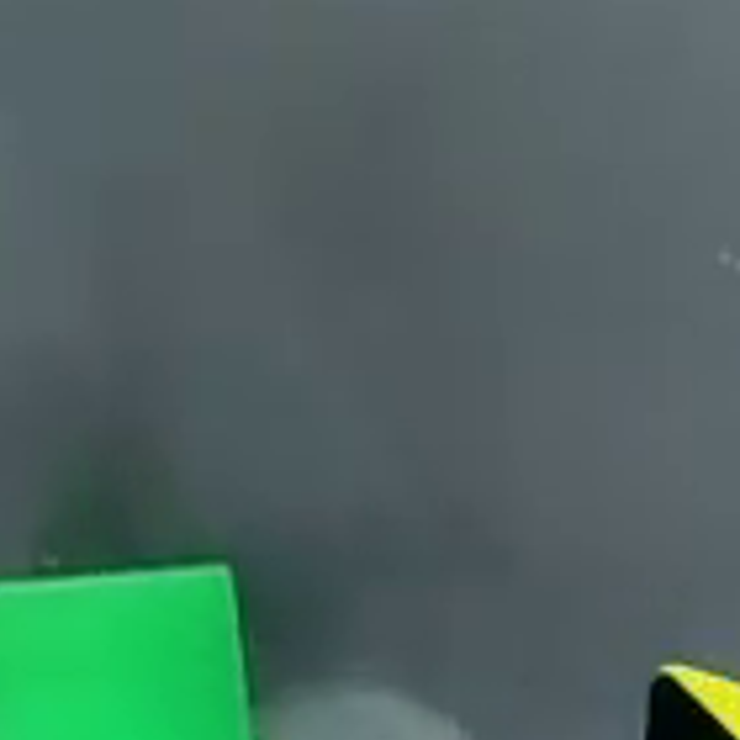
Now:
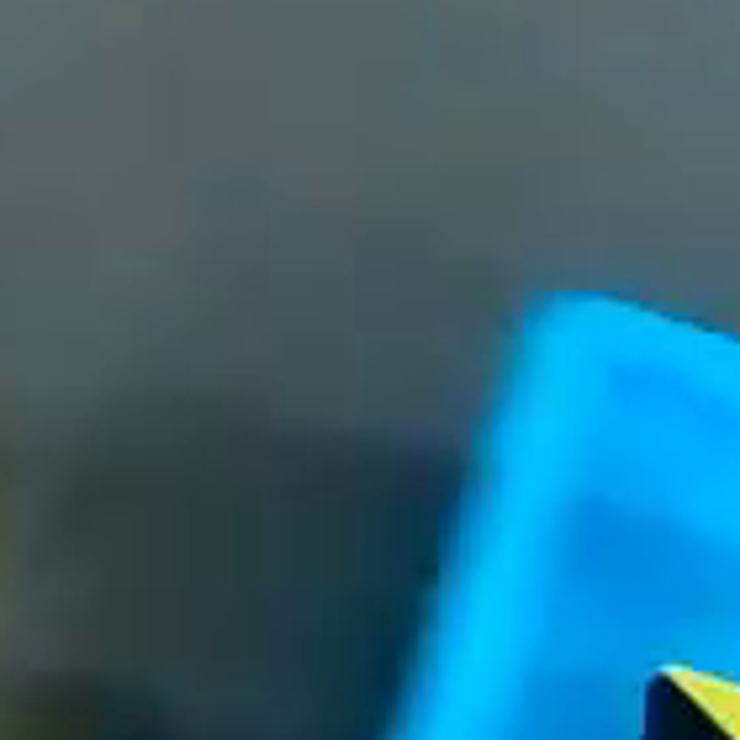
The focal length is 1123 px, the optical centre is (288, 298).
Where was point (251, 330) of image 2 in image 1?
out of view
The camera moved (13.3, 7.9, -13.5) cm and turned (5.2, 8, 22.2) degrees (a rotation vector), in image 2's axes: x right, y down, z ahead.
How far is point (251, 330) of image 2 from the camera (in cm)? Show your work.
In image 1: out of view, so can't triangulate
Depth by eye ≈ 26.1 cm
